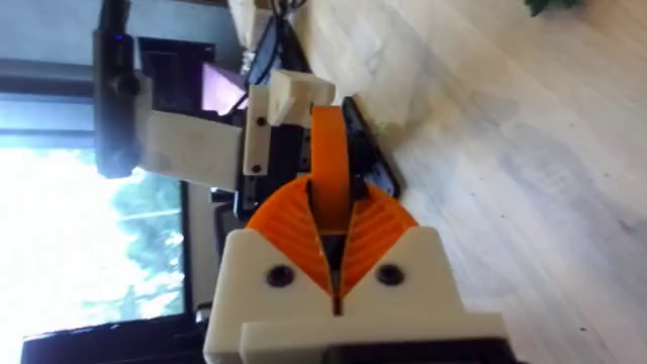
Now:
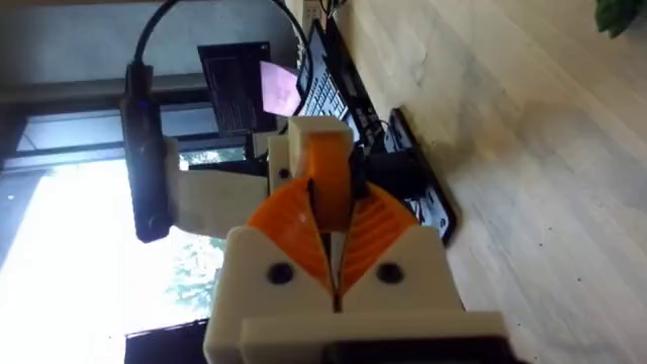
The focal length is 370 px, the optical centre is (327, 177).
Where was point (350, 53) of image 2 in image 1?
[304, 50]
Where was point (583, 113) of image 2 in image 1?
[513, 84]
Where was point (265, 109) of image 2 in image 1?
[202, 110]
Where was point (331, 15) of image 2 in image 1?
[285, 18]
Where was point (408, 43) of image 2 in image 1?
[366, 38]
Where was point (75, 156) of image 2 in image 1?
out of view
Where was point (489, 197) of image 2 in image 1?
[431, 165]
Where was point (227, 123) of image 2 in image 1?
hidden
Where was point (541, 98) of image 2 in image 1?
[480, 75]
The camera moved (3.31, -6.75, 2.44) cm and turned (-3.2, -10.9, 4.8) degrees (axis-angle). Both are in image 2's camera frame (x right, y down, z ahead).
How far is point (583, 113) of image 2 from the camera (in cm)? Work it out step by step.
Same point in image 1: (513, 84)
Lens distortion: small
With the camera's turn undone = (513, 84) rotated by (3.2, 10.9, -4.8) degrees = (605, 27)
Parallax in y = 27 - 113 = -86 px
Pixels from centre = 27 - 177 = -150 px
Depth = (focal length · move down - pixels from centre · move ahead) / parallax = (370 · (-6.75) - (-150) · 2.44) / (-86) = (-2497.5 - (-366)) / (-86) = -2131.5 / (-86) = 24.8 cm
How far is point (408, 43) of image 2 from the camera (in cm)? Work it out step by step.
Same point in image 1: (366, 38)
Lens distortion: small
With the camera's turn undone = (366, 38) rotated by (3.2, 10.9, -4.8) degrees = (428, 2)
Parallax in y = 2 - 43 = -41 px
Pixels from centre = 2 - 177 = -175 px
Depth = (focal length · move down - pixels from centre · move ahead) / parallax = (370 · (-6.75) - (-175) · 2.44) / (-41) = (-2497.5 - (-427)) / (-41) = -2070.5 / (-41) = 50.5 cm
